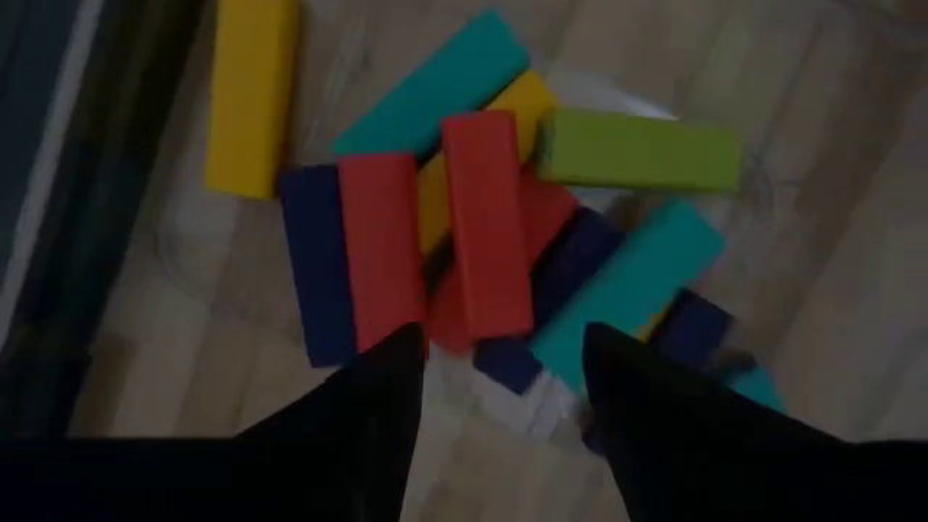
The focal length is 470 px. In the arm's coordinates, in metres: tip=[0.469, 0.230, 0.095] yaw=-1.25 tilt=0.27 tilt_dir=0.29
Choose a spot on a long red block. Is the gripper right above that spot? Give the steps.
Long red block: pixel (374, 174)
Spot straight below the gripper: (496, 309)
Gap right in the image ≈ -0.040 m
Gap up in the image ≈ 0.046 m
Image right, in the arm's axes = (cos(yaw), sin(yaw)) = (cos(-1.25), sin(-1.25)) = (0.315, -0.949)
Image up, in the arm's axes = (-sin(yaw), cos(yaw)) = (0.949, 0.315)
Move = gap right × image right + gap up × image up = -0.040 × (0.315, -0.949) + 0.046 × (0.949, 0.315) = (0.031, 0.052) m
Goal = tip + move = (0.469, 0.230) + (0.031, 0.052) = (0.500, 0.282) m
Length of the move = √(0.031² + 0.052²) = 0.061 m
Lined up (within 0.02 m)? 0.061 ≥ 0.02, so no
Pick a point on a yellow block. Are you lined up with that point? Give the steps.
Yellow block: pixel (258, 22)
Spot straight below the gripper: (496, 309)
Gap right in the image ≈ -0.080 m
Gap up in the image ≈ 0.098 m
Image right, in the arm's axes = (cos(yaw), sin(yaw)) = (cos(-1.25), sin(-1.25)) = (0.315, -0.949)
Image up, in the arm's axes = (-sin(yaw), cos(yaw)) = (0.949, 0.315)
Move = gap right × image right + gap up × image up = -0.080 × (0.315, -0.949) + 0.098 × (0.949, 0.315) = (0.068, 0.107) m
Goal = tip + move = (0.469, 0.230) + (0.068, 0.107) = (0.537, 0.337) m
Length of the move = √(0.068² + 0.107²) = 0.127 m
Lined up (within 0.02 m)? 0.127 ≥ 0.02, so no
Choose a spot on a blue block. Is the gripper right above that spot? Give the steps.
Blue block: pixel (311, 197)
Spot straight below the gripper: (496, 309)
Gap right in the image ≈ -0.062 m
Gap up in the image ≈ 0.039 m
Image right, in the arm's axes = (cos(yaw), sin(yaw)) = (cos(-1.25), sin(-1.25)) = (0.315, -0.949)
Image up, in the arm's axes = (-sin(yaw), cos(yaw)) = (0.949, 0.315)
Move = gap right × image right + gap up × image up = -0.062 × (0.315, -0.949) + 0.039 × (0.949, 0.315) = (0.017, 0.071) m
Goal = tip + move = (0.469, 0.230) + (0.017, 0.071) = (0.486, 0.301) m
Length of the move = √(0.017² + 0.071²) = 0.073 m
Lined up (within 0.02 m)? 0.073 ≥ 0.02, so no
